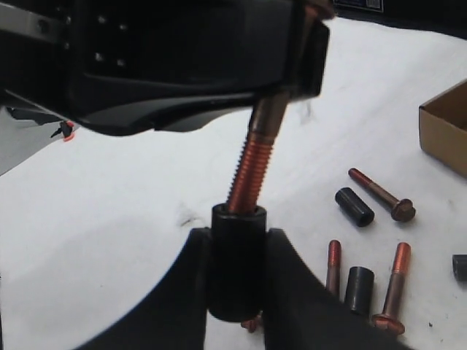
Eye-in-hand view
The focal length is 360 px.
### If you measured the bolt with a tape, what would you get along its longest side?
37 millimeters

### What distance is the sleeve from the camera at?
104 millimeters

